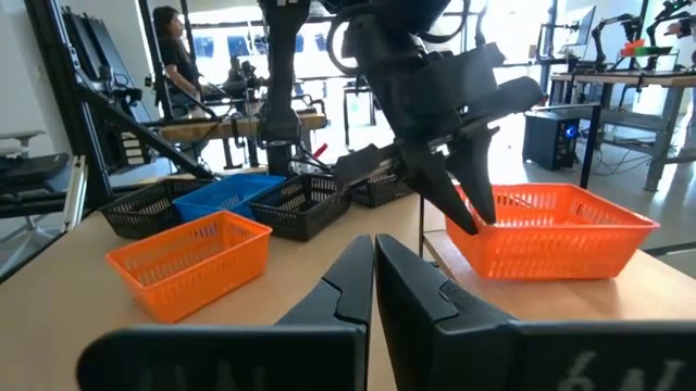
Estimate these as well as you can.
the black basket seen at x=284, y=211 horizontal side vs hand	Left
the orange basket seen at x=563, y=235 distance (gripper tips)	28 cm
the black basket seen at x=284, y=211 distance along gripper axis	37 cm
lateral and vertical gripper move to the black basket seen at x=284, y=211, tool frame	Left by 10 cm / down by 14 cm
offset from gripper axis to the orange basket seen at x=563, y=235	Right by 19 cm / down by 9 cm
